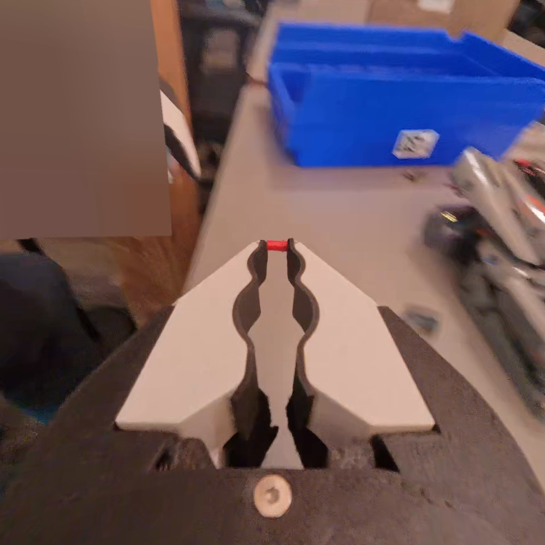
Ranking the point at (200, 225) and the point at (80, 258) by depth, the farther comes out as the point at (80, 258).
Between the point at (309, 203) and the point at (504, 325), the one lying at greater depth is the point at (309, 203).
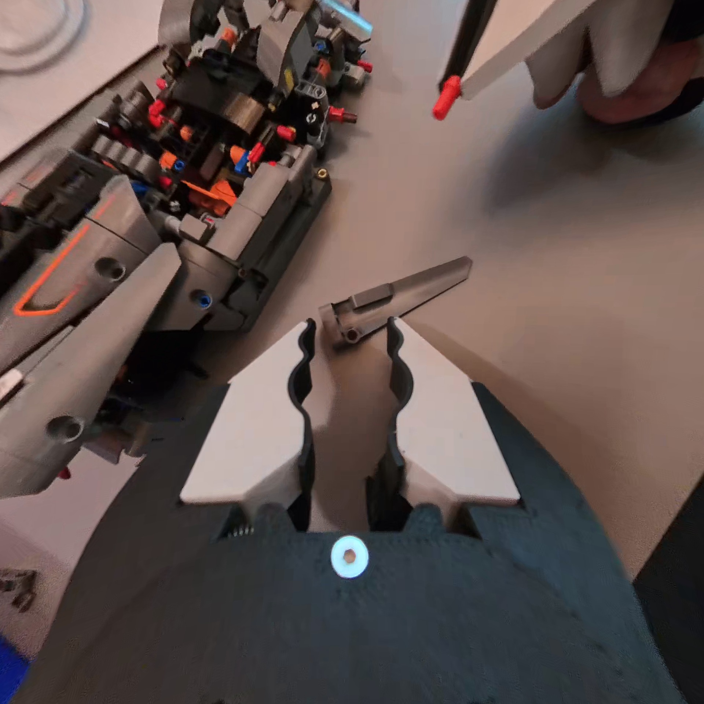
Ranking the point at (616, 375) and the point at (379, 191) by depth, the farther comes out as the point at (379, 191).
Between the point at (411, 257) and the point at (153, 417), the one lying at greater depth is the point at (411, 257).
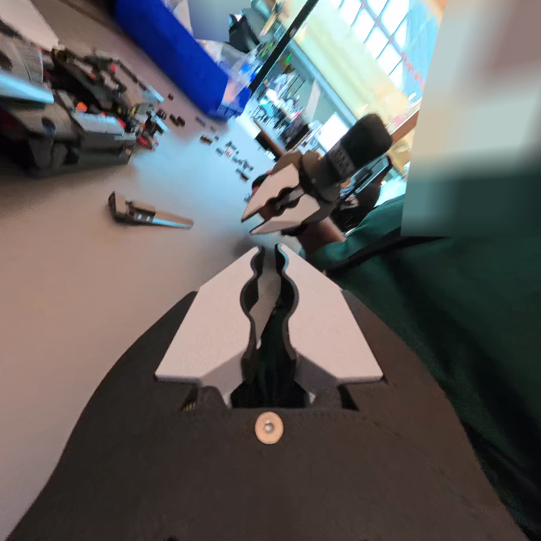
Ranking the point at (34, 138) and the point at (228, 522) by depth, the farther comes out as the point at (34, 138).
Between the point at (118, 145) and the point at (26, 405), the one lying at greater depth is the point at (118, 145).
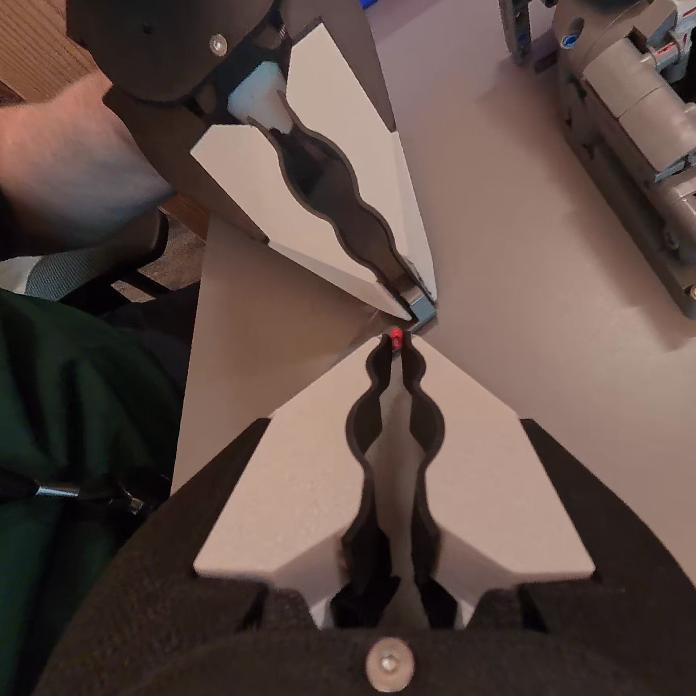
Ranking the point at (189, 269) and the point at (103, 379) by depth, the farther comes out as the point at (189, 269).
Between the point at (365, 591) and the point at (522, 20), the one lying at greater depth is the point at (522, 20).
